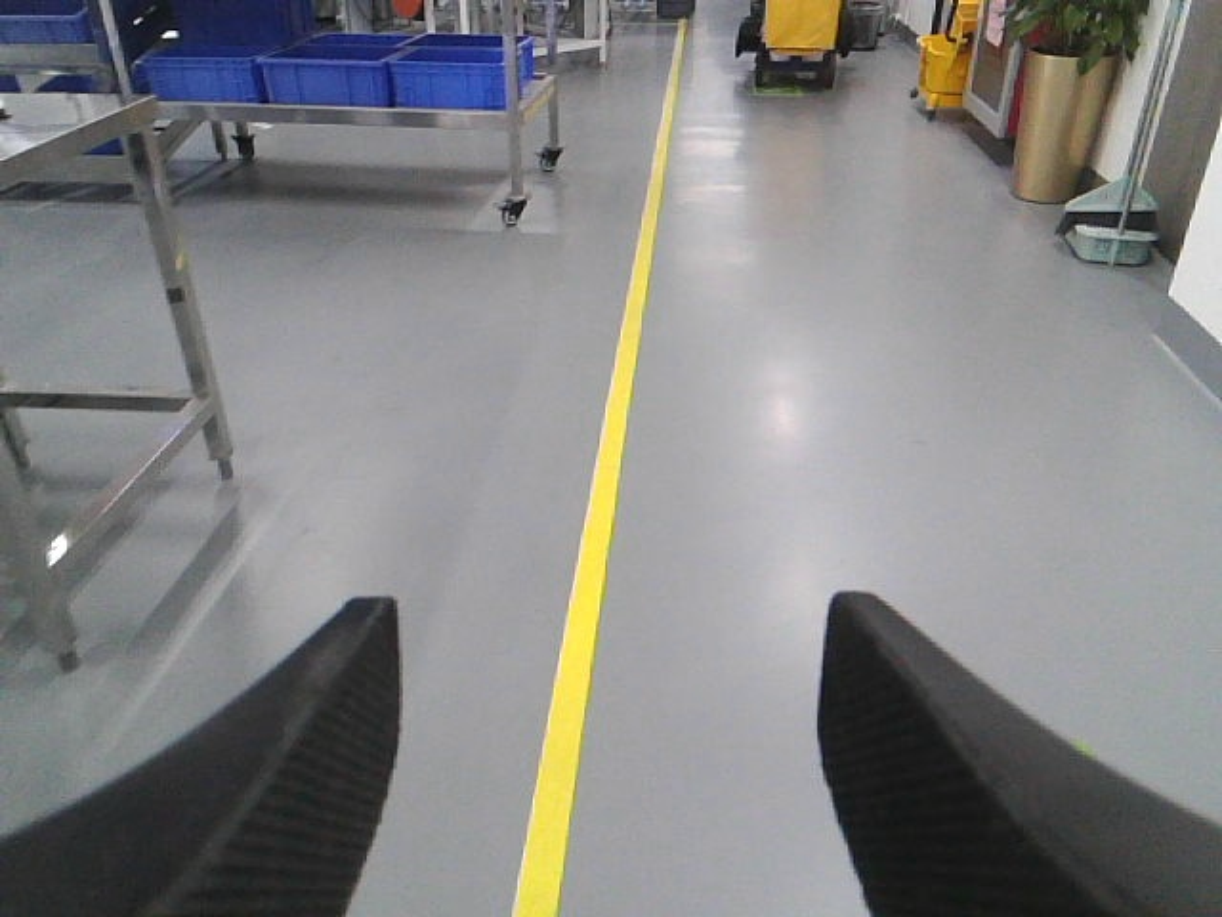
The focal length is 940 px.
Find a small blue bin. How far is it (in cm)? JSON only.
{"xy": [308, 75], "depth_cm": 343.7}
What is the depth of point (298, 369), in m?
2.495
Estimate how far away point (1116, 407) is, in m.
2.332
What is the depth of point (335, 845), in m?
0.095
